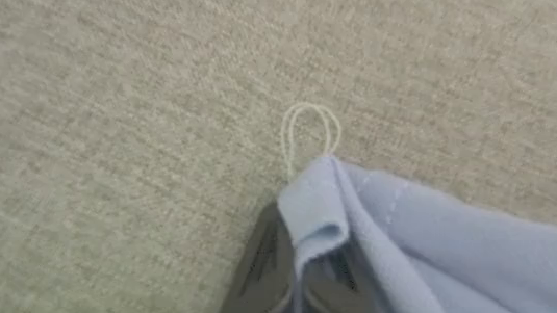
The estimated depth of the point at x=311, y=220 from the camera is 90 mm.
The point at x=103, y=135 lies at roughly 95 mm from the camera.
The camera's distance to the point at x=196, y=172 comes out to 95 mm.
